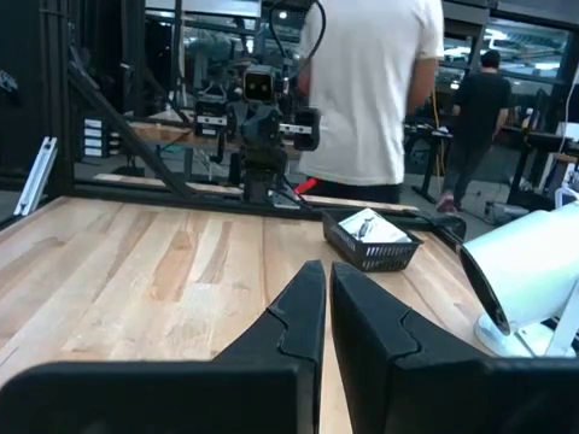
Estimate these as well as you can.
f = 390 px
The actual distance between the surface at x=486, y=336 and the surface at x=559, y=157 is close to 3528mm.
Of the surface at x=387, y=47 and the surface at x=147, y=135, the camera is closer to the surface at x=387, y=47.
As far as I can tell, the surface at x=113, y=125 is 713mm from the camera.
